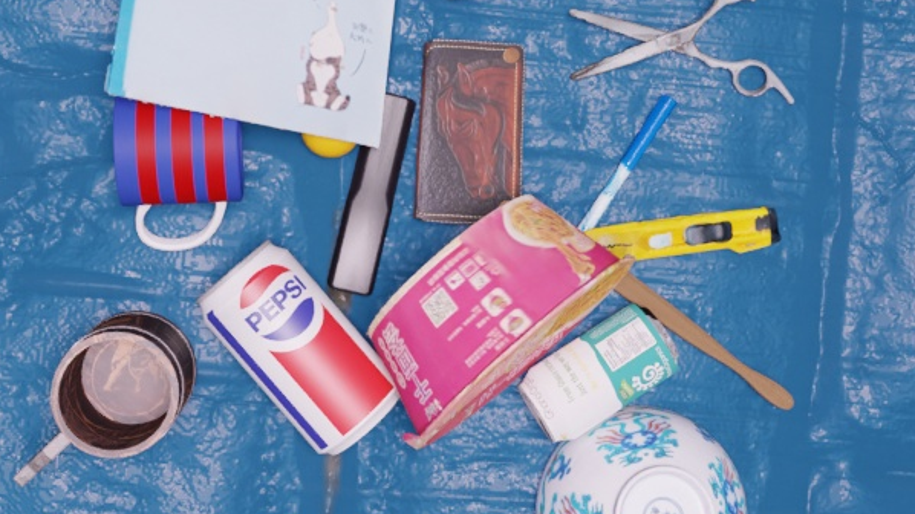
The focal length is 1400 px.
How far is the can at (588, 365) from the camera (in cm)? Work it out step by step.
Edges: (534, 417), (666, 329)
True size ~ 10.6 cm
Size in the image = sqrt((666 - 534)**2 + (417 - 329)**2) = 159 px
Distance from the camera = focal length * true size / size in the image = 1400 * 10.6 / 159 = 93.3 cm
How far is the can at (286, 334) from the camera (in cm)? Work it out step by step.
Edges: (230, 269), (370, 430)
True size ~ 13.8 cm
Size in the image = sqrt((370 - 230)**2 + (430 - 269)**2) = 213 px
Distance from the camera = focal length * true size / size in the image = 1400 * 13.8 / 213 = 90.7 cm
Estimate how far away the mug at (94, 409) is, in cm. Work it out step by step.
Edges: (138, 312), (22, 485)
True size ~ 12.9 cm
Size in the image = sqrt((138 - 22)**2 + (485 - 312)**2) = 208 px
Distance from the camera = focal length * true size / size in the image = 1400 * 12.9 / 208 = 86.8 cm
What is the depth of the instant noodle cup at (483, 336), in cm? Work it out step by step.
Edges: (405, 442), (627, 258)
True size ~ 18.1 cm
Size in the image = sqrt((627 - 405)**2 + (442 - 258)**2) = 288 px
Distance from the camera = focal length * true size / size in the image = 1400 * 18.1 / 288 = 88.0 cm
